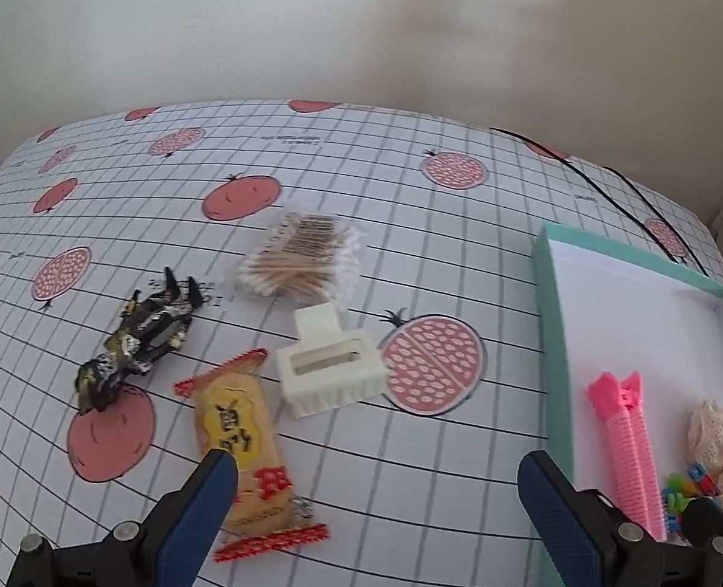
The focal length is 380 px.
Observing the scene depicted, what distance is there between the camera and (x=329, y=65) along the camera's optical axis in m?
0.47

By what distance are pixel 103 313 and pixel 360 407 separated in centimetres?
19.6

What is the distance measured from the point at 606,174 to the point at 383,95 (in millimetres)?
321

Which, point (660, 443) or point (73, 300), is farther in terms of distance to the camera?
point (73, 300)

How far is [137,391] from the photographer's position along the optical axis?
18.7 centimetres

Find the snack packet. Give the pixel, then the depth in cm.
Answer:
[249,450], 14.5 cm

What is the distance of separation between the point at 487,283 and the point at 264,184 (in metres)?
0.20

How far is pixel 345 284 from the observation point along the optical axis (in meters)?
0.21

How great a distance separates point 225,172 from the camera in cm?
32.1

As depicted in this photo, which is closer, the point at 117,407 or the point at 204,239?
the point at 117,407

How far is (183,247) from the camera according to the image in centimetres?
26.0

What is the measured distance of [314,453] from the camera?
6.78 inches

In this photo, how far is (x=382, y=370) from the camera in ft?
0.55

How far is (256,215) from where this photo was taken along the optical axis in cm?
28.2

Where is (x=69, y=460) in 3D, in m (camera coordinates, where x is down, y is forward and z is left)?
(0.091, 0.154, 0.178)

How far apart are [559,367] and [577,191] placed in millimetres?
243

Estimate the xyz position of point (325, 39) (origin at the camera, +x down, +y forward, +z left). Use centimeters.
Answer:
(-37.1, 44.2, 5.4)

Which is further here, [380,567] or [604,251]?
[604,251]
